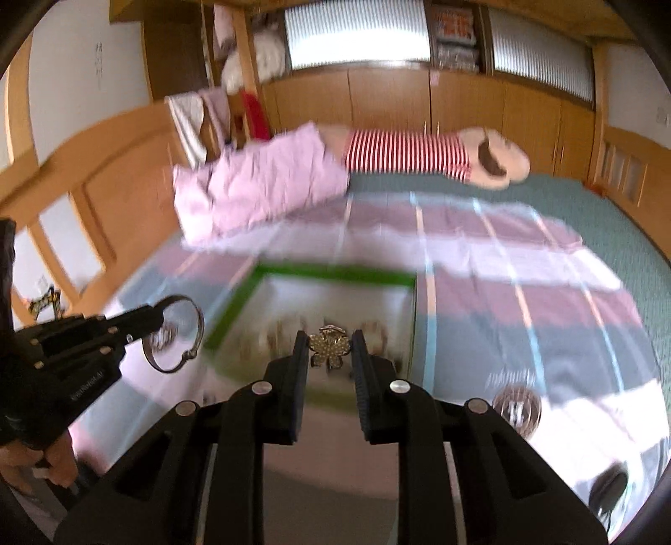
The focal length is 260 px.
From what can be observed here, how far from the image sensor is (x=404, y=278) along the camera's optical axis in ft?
1.282

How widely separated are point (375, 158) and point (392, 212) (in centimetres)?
41.1

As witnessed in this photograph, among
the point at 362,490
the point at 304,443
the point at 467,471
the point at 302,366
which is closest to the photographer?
the point at 467,471

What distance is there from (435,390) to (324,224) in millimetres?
506

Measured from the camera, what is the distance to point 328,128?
3.322 ft

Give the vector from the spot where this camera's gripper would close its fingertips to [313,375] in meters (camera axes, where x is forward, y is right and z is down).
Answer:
(0.215, -0.027, 0.109)

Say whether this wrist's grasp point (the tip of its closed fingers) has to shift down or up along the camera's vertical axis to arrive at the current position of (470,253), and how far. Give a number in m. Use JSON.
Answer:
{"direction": "up", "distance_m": 0.080}

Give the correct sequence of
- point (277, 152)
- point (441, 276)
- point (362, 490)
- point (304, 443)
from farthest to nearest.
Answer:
point (277, 152), point (441, 276), point (304, 443), point (362, 490)

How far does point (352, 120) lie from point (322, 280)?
3.350 feet

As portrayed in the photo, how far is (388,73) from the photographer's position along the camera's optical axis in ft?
3.005

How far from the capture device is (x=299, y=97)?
106.9 cm

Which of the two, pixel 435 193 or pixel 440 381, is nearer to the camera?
pixel 440 381

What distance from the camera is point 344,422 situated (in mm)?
286

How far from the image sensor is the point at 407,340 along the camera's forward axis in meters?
0.370

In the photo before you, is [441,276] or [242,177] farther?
[242,177]

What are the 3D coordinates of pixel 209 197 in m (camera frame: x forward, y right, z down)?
(0.695, -0.367, -0.229)

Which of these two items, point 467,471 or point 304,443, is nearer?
point 467,471

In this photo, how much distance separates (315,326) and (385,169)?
2.654 ft

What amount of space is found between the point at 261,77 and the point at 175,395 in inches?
54.13

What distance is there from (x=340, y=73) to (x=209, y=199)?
2.887ft

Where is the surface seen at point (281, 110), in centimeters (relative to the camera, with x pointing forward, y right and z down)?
(112.8, -26.0, -84.1)

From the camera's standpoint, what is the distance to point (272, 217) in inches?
28.41

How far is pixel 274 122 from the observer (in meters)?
1.175

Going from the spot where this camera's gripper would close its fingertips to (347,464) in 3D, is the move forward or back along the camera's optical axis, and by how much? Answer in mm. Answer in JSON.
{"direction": "forward", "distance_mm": 113}

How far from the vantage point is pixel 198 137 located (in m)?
0.749

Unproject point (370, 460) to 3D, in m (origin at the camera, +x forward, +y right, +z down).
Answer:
(0.242, 0.047, 0.220)

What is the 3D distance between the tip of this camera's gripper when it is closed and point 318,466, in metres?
0.224
